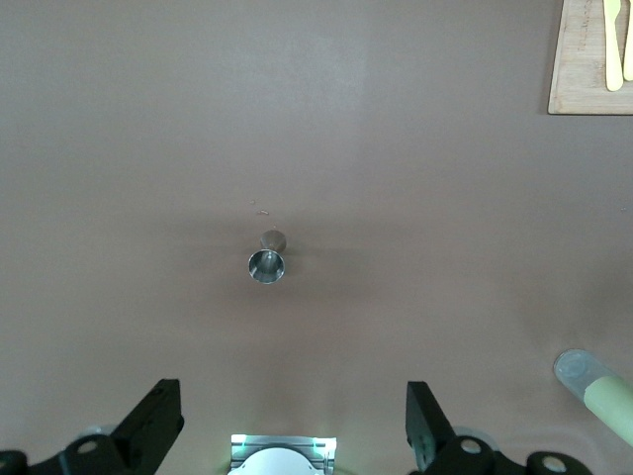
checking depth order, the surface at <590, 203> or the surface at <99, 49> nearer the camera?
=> the surface at <99, 49>
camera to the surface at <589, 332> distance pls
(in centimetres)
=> 68.6 cm
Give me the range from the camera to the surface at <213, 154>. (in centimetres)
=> 57.3 cm
